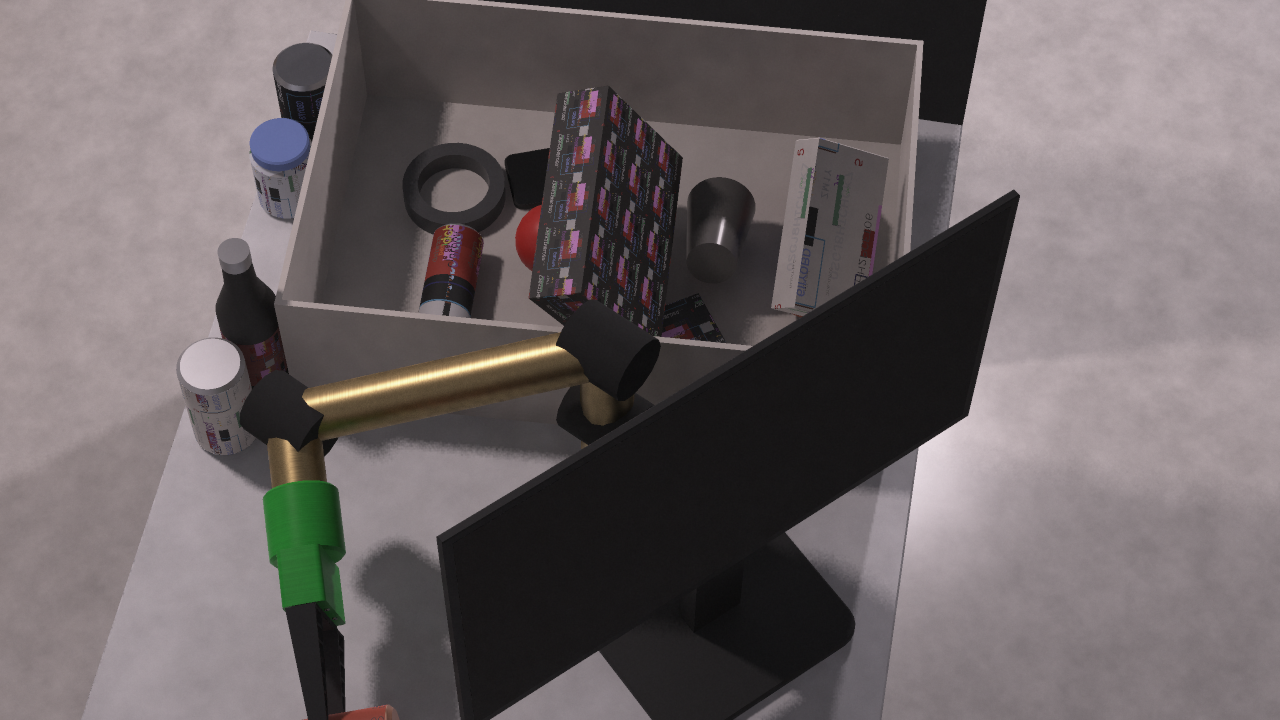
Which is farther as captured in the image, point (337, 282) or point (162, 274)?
point (162, 274)

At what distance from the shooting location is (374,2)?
98.67 inches

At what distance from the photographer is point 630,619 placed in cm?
213.3

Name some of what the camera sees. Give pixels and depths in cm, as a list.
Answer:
- can (215, 394): 229.3 cm

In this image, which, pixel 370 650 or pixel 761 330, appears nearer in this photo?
pixel 370 650

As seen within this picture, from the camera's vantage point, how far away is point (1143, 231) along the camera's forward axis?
362.8 cm

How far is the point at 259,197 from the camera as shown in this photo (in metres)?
2.539

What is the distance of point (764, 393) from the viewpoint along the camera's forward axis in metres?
1.957

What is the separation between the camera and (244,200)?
364.6 centimetres

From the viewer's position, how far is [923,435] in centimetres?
224.2

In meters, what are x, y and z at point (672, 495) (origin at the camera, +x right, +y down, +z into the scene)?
(0.027, 0.113, 1.993)

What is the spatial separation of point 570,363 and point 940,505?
4.471 feet

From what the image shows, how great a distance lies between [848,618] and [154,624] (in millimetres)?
663

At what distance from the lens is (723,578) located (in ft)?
7.300

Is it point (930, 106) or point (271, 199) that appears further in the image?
point (930, 106)

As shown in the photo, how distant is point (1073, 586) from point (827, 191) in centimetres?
112.3

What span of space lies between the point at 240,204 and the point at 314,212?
126.8cm

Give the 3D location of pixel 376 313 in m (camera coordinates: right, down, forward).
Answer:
(-0.251, -0.044, 2.282)
